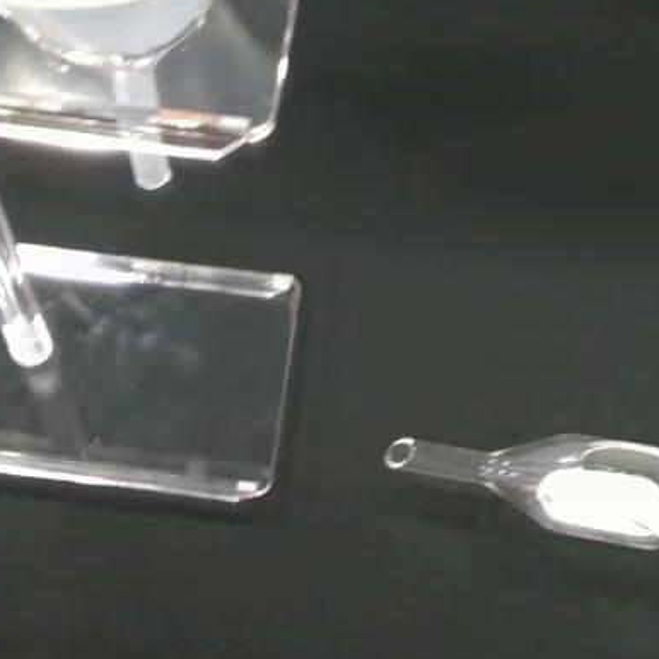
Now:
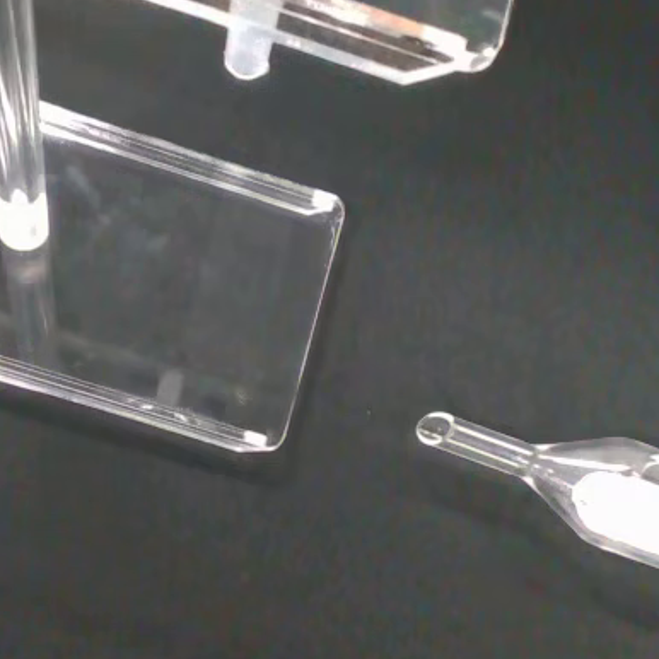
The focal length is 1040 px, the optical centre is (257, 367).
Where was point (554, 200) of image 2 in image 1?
[485, 245]
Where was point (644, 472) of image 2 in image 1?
[588, 460]
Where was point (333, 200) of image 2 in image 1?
[290, 280]
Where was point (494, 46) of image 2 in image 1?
[271, 120]
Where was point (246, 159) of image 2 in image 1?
[212, 260]
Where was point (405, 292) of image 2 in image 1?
[363, 344]
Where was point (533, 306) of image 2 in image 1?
[479, 337]
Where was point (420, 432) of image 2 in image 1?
[389, 459]
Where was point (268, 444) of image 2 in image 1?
[258, 490]
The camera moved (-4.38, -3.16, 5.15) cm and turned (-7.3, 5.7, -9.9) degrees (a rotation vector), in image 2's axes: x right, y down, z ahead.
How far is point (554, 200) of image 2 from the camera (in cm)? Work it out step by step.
In image 1: (485, 245)
Lens distortion: small
Corrected for the turn = (485, 245) rotated by (7.3, -5.7, 9.9) degrees = (411, 145)
Parallax in x = 411 - 554 = -143 px
Pixels from centre = 411 - 257 = 154 px
Depth = (focal length * move right - pixels from centre * move ahead) / parallax = (1040 * (-4.38) - 154 * 5.15) / (-143) = (-4555.2 - 793.1) / (-143) = -5348.3 / (-143) = 37.4 cm
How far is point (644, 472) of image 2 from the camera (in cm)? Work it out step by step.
In image 1: (588, 460)
Lens distortion: small
Corrected for the turn = (588, 460) rotated by (7.3, -5.7, 9.9) degrees = (467, 372)
Parallax in x = 467 - 644 = -177 px
Pixels from centre = 467 - 257 = 210 px
Depth = (focal length * move right - pixels from centre * move ahead) / parallax = (1040 * (-4.38) - 210 * 5.15) / (-177) = (-4555.2 - 1081.5) / (-177) = -5636.7 / (-177) = 31.8 cm
